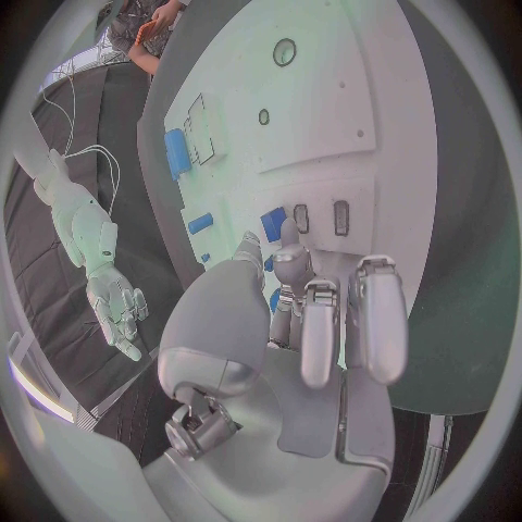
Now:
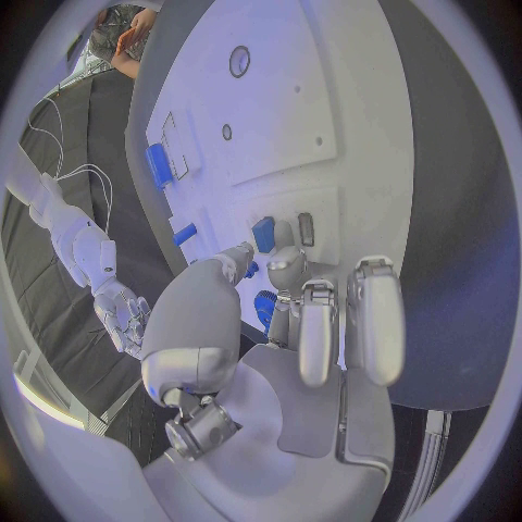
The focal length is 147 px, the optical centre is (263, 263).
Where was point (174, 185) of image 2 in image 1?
[191, 173]
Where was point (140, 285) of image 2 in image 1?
[140, 280]
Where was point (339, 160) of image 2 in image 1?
[376, 154]
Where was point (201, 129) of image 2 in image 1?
[232, 114]
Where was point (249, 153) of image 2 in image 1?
[287, 139]
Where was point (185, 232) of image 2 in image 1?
[199, 222]
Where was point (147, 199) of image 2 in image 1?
[157, 191]
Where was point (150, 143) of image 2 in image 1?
[169, 128]
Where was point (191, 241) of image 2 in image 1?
[205, 233]
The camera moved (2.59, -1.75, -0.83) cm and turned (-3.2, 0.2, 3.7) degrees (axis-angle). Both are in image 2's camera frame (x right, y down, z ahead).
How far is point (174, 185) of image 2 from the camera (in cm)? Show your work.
In image 1: (191, 173)
Lens distortion: too large to triangulate
Depth by eye ≈ 22.8 cm
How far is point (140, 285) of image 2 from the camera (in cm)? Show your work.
In image 1: (140, 280)
Lens distortion: too large to triangulate
Depth by eye ≈ 90.5 cm
